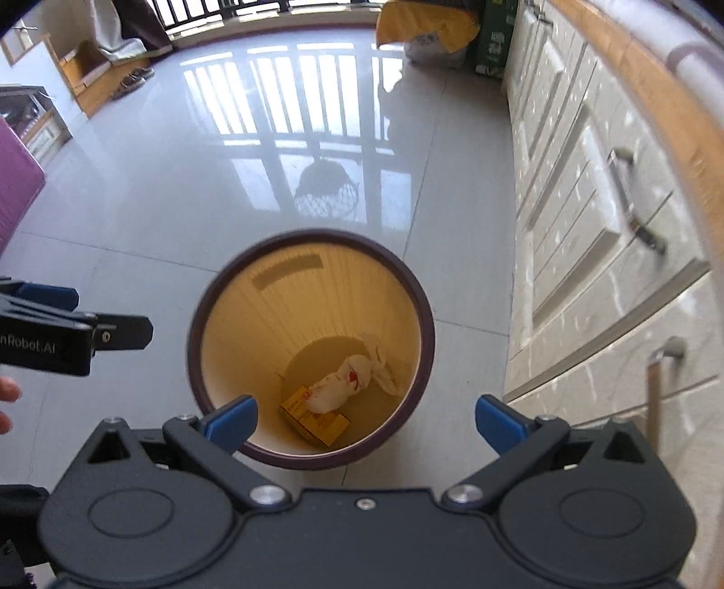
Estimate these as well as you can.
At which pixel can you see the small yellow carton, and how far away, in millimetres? (316, 418), 494 mm
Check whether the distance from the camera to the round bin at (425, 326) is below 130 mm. Nope
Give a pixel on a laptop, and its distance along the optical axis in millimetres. I can't spot any laptop.
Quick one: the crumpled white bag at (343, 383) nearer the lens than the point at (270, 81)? Yep
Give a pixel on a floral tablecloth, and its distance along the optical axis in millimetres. I can't answer that: there isn't a floral tablecloth in the photo.
